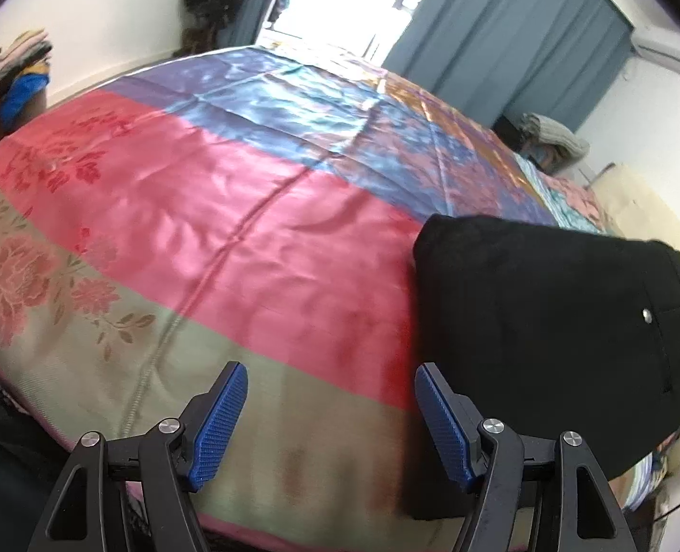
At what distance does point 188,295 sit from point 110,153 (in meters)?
0.215

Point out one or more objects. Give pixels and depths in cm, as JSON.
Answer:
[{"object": "shiny striped floral bedspread", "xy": [239, 222], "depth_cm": 25.1}]

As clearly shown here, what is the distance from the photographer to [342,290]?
0.821 feet

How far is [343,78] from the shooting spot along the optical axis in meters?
0.771

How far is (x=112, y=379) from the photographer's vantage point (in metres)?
0.128

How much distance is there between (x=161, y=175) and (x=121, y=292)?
0.471ft

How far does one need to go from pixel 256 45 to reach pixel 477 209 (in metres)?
0.888

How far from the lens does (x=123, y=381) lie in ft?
0.428

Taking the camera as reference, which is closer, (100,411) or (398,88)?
(100,411)

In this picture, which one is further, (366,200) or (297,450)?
(366,200)

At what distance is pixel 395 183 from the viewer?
0.425 meters

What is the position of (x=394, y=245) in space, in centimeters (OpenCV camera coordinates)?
(6.0, -3.4, 32.3)

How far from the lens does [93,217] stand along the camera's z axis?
18.3cm

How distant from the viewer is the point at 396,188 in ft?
1.370

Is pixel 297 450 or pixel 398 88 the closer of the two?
pixel 297 450

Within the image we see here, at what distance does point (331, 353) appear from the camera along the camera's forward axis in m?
0.208

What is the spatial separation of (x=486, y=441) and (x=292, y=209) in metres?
0.267

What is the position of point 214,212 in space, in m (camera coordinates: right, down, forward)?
(-0.112, -0.058, 0.246)
